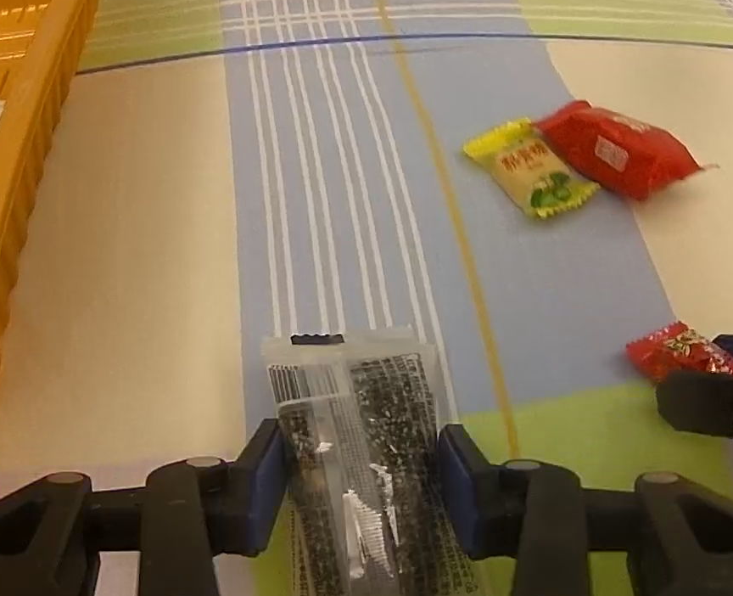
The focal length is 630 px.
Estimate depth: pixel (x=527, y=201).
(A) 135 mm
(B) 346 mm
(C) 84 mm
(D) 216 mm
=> D
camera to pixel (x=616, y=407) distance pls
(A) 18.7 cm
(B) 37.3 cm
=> A
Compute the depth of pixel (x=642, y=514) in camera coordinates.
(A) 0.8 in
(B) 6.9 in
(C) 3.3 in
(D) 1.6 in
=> C
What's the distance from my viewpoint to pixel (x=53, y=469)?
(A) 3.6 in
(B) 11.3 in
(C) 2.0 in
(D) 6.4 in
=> D
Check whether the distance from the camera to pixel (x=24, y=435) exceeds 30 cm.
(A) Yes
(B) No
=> B
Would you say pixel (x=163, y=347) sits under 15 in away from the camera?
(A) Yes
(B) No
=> A
